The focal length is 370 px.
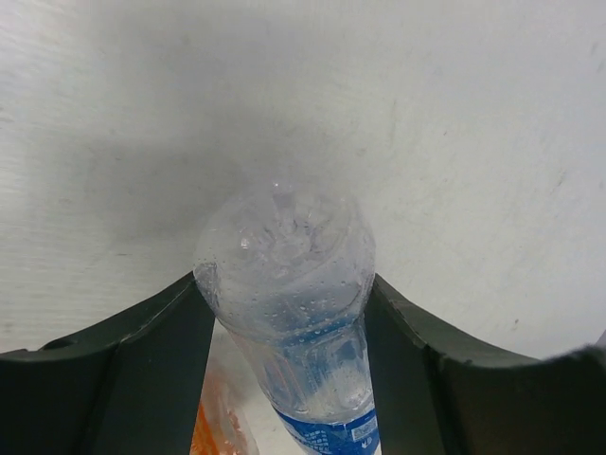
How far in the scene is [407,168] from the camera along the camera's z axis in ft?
0.698

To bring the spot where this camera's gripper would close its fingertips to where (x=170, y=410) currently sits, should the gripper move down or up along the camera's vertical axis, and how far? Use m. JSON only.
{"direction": "down", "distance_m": 0.028}

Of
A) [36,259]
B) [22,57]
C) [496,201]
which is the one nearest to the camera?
[22,57]

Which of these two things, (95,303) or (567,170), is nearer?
(95,303)

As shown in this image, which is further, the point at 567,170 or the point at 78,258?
the point at 567,170

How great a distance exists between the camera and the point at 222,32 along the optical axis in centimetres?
14.7

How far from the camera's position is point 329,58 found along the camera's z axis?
0.168m

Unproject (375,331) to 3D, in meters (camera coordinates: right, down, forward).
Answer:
(0.022, 0.030, 0.112)

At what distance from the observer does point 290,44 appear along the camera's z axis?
0.522 ft

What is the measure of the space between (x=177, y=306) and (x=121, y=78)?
0.315 feet

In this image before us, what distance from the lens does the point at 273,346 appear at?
0.502 feet

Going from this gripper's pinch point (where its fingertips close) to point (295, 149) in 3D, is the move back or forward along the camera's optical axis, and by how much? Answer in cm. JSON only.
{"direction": "forward", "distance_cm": 3.2}

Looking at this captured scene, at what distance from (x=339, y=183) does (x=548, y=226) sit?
0.200m

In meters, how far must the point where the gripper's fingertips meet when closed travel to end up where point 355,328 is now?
0.037

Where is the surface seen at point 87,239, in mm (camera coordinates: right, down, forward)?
(-94, 3, 162)

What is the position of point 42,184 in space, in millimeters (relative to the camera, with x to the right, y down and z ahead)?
(-103, -19, 146)

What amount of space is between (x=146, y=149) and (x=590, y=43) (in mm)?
264

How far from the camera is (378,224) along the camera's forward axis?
22.3 centimetres

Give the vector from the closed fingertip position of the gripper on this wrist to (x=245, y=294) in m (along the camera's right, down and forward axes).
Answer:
(-0.018, 0.008, 0.003)

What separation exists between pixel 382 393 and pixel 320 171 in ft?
0.383

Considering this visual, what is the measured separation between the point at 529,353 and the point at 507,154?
9.67 inches

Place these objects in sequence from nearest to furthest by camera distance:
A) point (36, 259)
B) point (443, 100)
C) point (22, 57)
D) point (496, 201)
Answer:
point (22, 57), point (36, 259), point (443, 100), point (496, 201)

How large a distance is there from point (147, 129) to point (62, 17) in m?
0.045

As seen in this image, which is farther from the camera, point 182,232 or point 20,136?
point 182,232

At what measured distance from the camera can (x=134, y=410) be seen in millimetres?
74

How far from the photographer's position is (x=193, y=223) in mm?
178

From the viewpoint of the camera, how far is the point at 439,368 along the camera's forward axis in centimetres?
6.1
